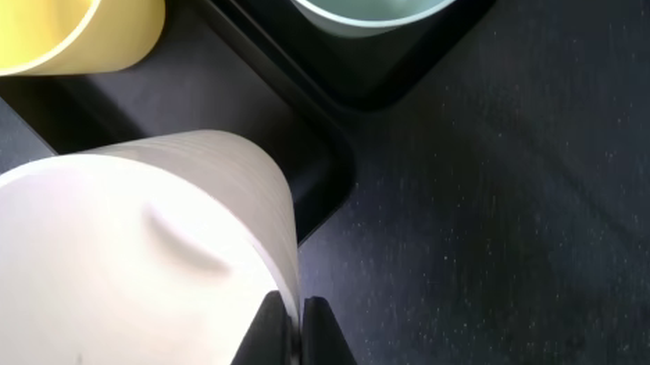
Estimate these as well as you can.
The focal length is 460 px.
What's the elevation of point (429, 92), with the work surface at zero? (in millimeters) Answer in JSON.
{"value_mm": 0}

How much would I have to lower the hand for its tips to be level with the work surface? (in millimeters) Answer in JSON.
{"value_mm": 125}

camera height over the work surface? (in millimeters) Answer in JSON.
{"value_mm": 218}

